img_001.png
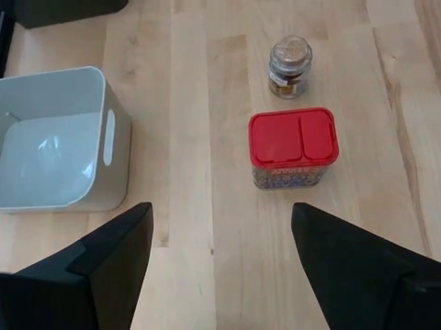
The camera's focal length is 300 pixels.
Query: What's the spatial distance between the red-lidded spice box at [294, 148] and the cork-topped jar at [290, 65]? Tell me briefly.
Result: Close to 0.096 meters.
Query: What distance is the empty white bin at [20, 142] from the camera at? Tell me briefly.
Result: Approximately 0.359 meters.
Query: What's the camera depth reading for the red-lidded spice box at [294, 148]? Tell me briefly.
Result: Depth: 0.232 meters.
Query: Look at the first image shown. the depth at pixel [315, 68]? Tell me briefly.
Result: I'd say 0.341 meters.
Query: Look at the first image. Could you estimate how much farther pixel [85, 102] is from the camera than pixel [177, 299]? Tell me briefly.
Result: Pixel [85, 102] is farther by 0.052 meters.
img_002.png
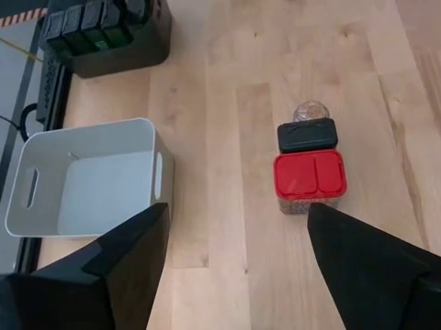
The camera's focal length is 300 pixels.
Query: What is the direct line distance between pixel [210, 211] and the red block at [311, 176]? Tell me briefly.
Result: My estimate is 0.146 meters.
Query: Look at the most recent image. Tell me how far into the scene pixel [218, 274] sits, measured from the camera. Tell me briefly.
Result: 0.350 meters.
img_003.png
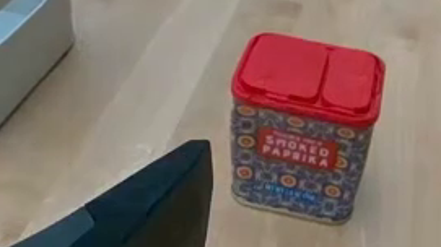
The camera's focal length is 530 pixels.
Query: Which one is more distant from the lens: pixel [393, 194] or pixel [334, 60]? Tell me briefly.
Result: Pixel [393, 194].
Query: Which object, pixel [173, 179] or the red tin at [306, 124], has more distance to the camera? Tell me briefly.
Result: I think the red tin at [306, 124].
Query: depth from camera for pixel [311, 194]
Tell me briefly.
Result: It's roughly 0.260 meters from the lens.
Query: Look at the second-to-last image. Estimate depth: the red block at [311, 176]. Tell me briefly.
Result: 0.285 meters.
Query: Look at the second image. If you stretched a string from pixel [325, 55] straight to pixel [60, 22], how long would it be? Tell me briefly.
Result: Estimated: 0.407 meters.
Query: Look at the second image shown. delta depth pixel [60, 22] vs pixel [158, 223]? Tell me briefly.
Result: Roughly 0.369 meters.
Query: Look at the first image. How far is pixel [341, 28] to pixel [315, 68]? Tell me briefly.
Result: ~0.059 meters
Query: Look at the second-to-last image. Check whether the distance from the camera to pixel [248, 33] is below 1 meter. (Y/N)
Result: Y
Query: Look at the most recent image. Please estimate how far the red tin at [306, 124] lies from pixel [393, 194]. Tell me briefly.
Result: Just about 0.088 meters.
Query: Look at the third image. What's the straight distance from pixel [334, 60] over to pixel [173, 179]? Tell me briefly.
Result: That's roughly 0.165 meters.
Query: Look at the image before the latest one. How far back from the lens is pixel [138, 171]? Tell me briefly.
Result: Close to 0.424 meters.
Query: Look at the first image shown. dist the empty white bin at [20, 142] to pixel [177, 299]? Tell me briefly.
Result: 0.279 meters or so.
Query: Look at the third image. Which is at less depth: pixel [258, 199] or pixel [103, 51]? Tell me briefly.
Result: Looks like pixel [258, 199].
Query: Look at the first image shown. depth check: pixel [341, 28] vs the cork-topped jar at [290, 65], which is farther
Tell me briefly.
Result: It would be pixel [341, 28].
